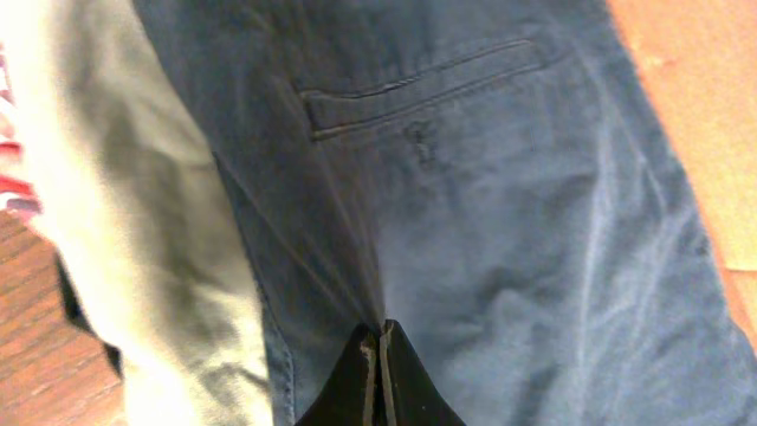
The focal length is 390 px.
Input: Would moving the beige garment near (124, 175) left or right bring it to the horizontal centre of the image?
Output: Right.
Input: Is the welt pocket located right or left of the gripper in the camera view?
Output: Left.
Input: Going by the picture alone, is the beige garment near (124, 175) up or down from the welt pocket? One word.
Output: Down.
